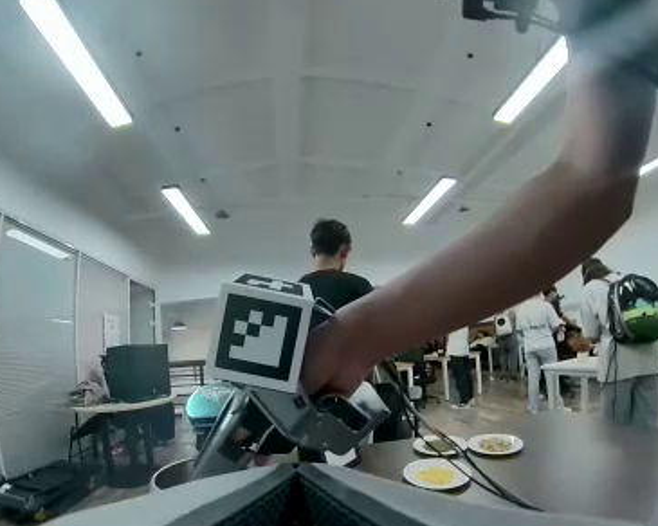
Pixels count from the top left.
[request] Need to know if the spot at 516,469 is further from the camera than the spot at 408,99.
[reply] no
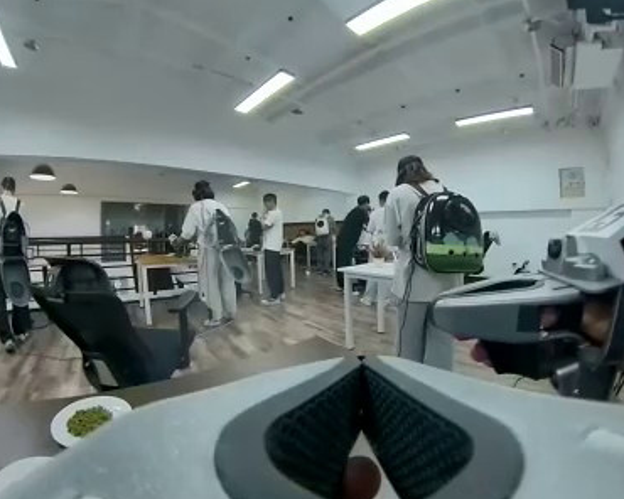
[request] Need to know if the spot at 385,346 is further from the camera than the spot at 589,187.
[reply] no
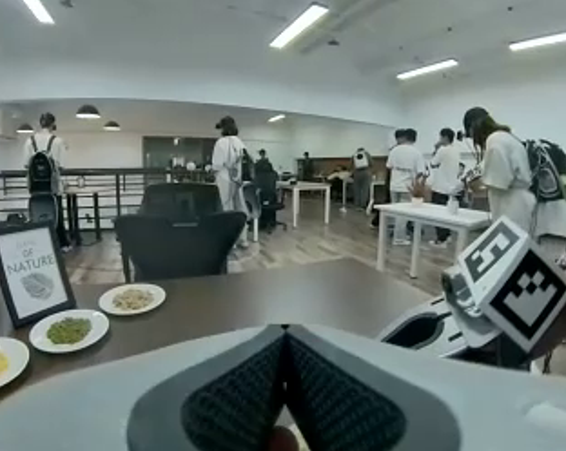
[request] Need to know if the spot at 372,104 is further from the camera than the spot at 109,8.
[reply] yes
